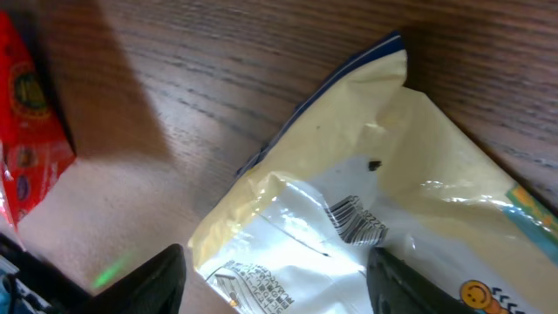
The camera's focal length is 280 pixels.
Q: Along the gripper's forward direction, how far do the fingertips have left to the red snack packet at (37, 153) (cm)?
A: 7.1 cm
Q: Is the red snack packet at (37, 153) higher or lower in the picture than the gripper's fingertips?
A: higher
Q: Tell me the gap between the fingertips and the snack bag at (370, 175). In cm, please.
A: 4.3 cm
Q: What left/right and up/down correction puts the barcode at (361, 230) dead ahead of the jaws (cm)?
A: 2.5 cm to the right; 1.7 cm up
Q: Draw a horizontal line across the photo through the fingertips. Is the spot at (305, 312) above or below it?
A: below
